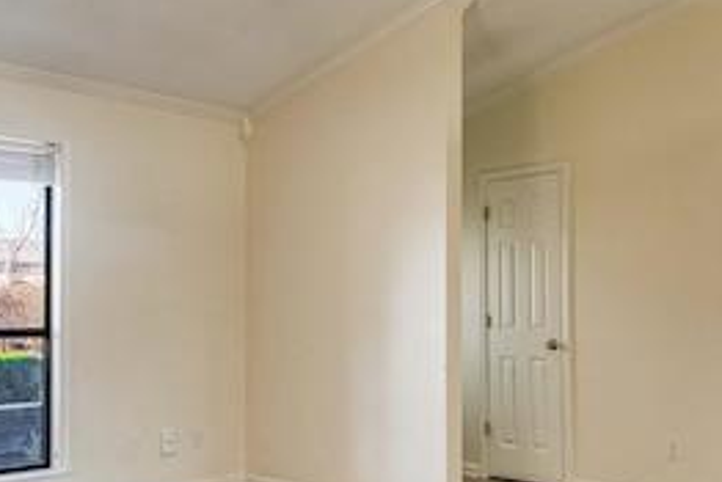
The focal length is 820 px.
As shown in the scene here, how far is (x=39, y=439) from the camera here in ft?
15.8

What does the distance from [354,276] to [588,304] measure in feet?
4.98

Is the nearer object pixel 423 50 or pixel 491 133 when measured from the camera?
pixel 423 50

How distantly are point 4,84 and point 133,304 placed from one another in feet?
4.55

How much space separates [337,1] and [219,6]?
1.96 feet

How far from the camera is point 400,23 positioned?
468 cm

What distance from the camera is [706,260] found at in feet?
14.9

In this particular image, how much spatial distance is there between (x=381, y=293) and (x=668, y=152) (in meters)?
1.87

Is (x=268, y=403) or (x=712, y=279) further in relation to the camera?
(x=268, y=403)

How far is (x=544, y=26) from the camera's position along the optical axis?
4946 millimetres

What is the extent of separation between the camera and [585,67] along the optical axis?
5.32 metres

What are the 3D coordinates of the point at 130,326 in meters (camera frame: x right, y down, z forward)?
(-1.39, 0.54, 5.12)

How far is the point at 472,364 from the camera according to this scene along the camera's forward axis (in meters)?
5.83

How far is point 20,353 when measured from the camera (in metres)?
4.82

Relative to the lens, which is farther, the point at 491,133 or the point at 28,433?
the point at 491,133

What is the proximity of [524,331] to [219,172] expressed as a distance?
7.59ft

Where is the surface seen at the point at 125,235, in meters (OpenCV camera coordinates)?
(-1.41, -0.01, 5.16)

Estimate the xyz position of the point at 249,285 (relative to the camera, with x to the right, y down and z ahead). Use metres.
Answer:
(-0.75, 0.32, 5.71)

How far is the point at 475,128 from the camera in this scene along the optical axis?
6.04m

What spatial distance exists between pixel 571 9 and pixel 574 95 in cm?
70

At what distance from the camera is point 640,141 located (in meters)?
4.95
